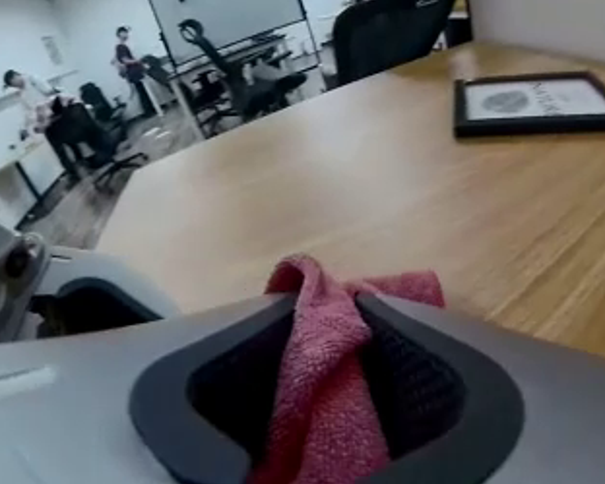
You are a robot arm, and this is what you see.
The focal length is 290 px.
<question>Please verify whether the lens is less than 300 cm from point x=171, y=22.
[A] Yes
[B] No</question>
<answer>A</answer>
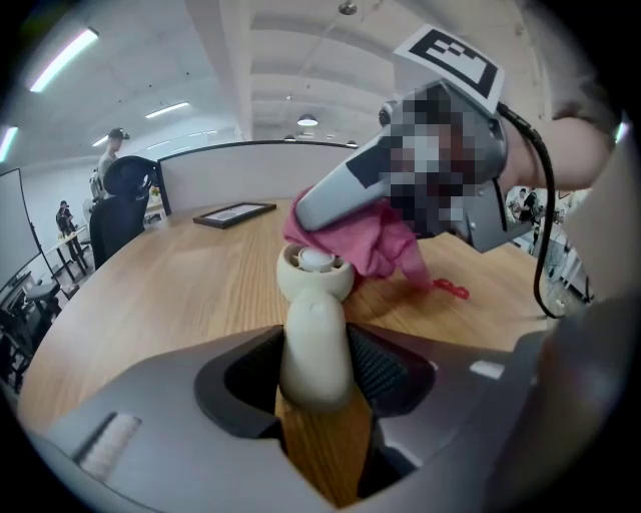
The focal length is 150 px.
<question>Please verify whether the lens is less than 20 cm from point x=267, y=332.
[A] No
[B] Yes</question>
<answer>B</answer>
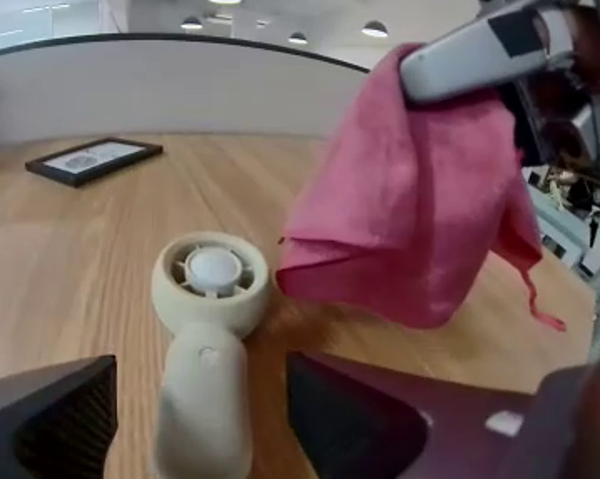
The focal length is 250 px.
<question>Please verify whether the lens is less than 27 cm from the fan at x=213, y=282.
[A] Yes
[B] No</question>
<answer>A</answer>
